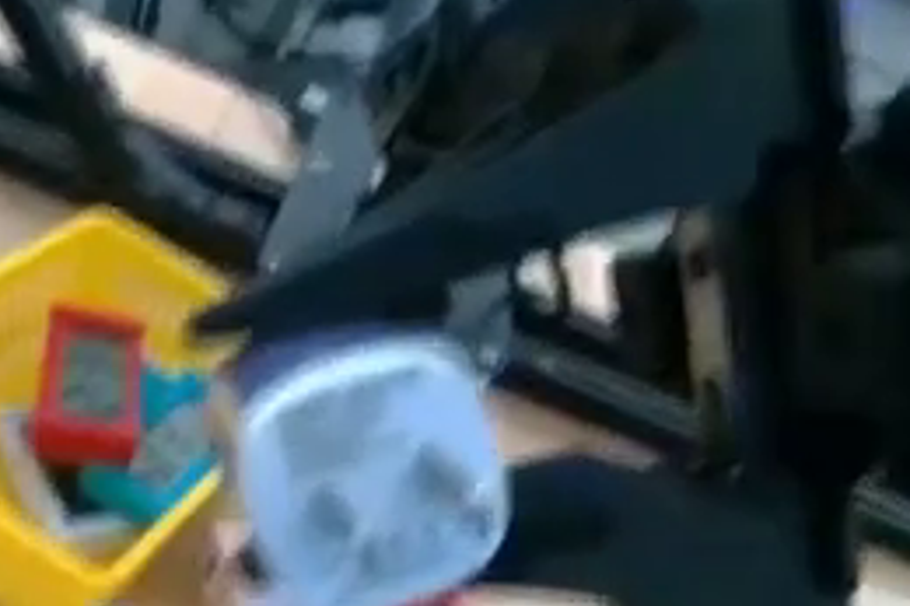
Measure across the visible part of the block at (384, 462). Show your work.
Actual span ≈ 3.2 cm
Endpoints: (235, 506), (490, 432)
Apparent span = sqrt((490 - 235)^2 + (506 - 432)^2) = 266 px
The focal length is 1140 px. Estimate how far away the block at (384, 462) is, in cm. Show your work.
Depth = focal length * actual span / apparent span = 1140 * 3.2 / 266 = 13.7 cm
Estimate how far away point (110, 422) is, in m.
0.375
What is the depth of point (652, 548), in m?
0.162
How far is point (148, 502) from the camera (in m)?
0.379
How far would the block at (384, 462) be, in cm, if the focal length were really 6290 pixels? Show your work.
Depth = focal length * actual span / apparent span = 6290 * 3.2 / 266 = 75.7 cm
